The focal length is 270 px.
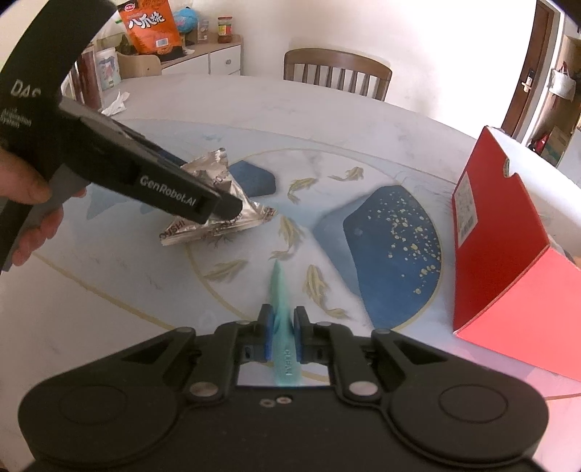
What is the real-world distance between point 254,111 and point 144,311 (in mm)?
368

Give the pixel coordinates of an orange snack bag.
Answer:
(152,25)

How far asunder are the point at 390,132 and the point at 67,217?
0.49 m

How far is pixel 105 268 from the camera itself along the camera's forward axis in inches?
7.59

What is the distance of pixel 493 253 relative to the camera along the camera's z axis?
155 millimetres

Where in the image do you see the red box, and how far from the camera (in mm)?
(500,254), 142 mm

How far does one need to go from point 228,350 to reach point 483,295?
17.3cm

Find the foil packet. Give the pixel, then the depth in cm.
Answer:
[217, 170], 20.5 cm

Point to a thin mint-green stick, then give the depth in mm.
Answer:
(278, 286), 183 mm

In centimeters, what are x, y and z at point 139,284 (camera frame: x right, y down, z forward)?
(-11.2, 2.8, 18.7)

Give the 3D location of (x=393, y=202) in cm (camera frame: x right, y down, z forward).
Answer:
(12.1, -5.0, 27.9)

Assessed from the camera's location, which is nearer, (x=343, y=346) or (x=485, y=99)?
(x=343, y=346)

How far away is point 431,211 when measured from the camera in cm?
27.5

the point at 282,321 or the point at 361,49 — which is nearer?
the point at 282,321

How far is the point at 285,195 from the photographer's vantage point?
26.9cm

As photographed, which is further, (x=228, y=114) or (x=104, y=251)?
(x=228, y=114)

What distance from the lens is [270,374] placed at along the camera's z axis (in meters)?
0.15

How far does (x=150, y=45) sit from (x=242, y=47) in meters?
0.57

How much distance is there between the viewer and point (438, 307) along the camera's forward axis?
193 mm

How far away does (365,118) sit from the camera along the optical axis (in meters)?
0.44

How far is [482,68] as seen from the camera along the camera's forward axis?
734mm

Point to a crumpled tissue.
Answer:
[116,101]
